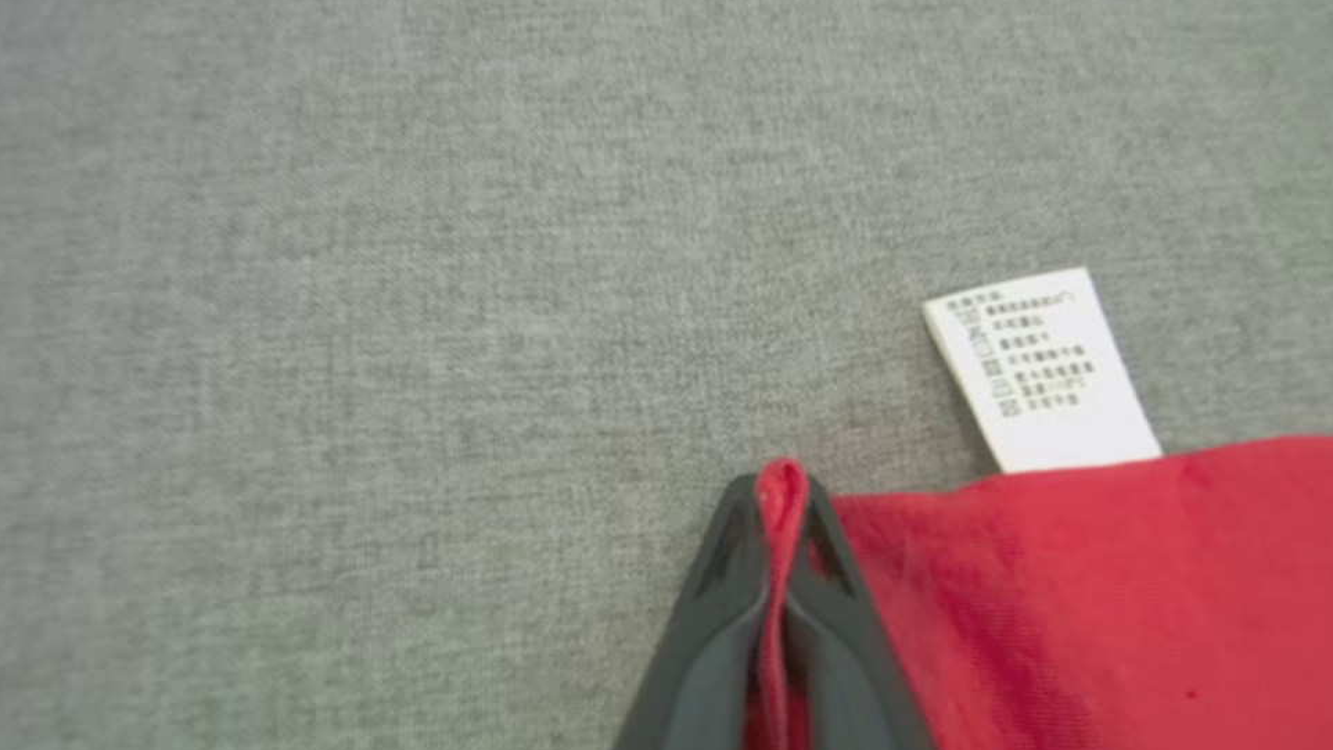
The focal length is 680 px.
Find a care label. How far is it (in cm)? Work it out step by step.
Location: (1044, 370)
Edge pixels: (1000, 283), (1078, 467)
Size in pixels = √((1078 − 1000)² + (467 − 283)²) = 200 px
True size ≈ 2.9 cm
Distance = focal length × true size ÷ size in pixels = 680 × 2.9 ÷ 200 = 9.9 cm
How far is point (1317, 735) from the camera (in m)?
0.085
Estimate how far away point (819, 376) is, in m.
0.095
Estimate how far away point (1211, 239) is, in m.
0.106
